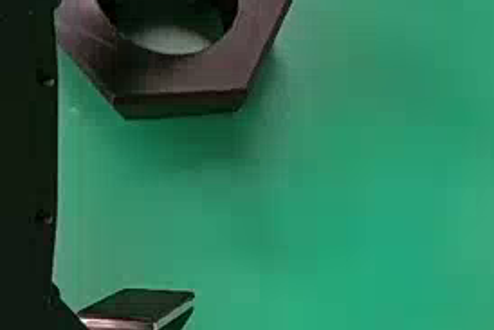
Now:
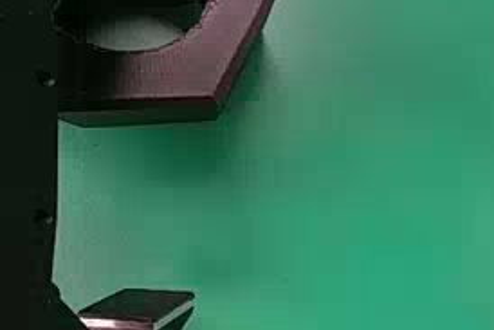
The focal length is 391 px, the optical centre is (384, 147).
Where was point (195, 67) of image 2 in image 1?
[229, 67]
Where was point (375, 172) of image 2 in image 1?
[369, 158]
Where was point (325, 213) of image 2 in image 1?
[328, 194]
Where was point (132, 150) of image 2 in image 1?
[163, 142]
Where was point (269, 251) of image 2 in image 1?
[282, 228]
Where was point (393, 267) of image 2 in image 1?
[388, 241]
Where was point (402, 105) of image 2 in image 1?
[390, 100]
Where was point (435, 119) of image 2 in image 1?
[418, 112]
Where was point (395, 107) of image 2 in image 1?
[384, 101]
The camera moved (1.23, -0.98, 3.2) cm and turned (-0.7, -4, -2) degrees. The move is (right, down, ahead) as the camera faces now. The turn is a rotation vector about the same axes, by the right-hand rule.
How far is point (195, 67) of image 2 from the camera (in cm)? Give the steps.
In image 1: (229, 67)
Lens distortion: small
Without the rotation = (229, 67) rotated by (0.7, 4, 2) degrees = (262, 59)
Shift in x = 262 − 195 = 67 px
Pixels from centre = 262 − 384 = -122 px
Depth = (focal length × move right − pixels from centre × move ahead) / shift = (391 × 1.23 − (-122) × 3.2) / 67 = (480.93 − (-390.4)) / 67 = 871.33 / 67 = 13.0 cm
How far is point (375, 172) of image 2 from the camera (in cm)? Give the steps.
In image 1: (369, 158)
Lens distortion: small
Without the rotation = (369, 158) rotated by (0.7, 4, 2) degrees = (396, 153)
Shift in x = 396 − 375 = 21 px
Pixels from centre = 396 − 384 = 12 px
Depth = (focal length × move right − pixels from centre × move ahead) / shift = (391 × 1.23 − 12 × 3.2) / 21 = (480.93 − 38.4) / 21 = 442.53 / 21 = 21.1 cm
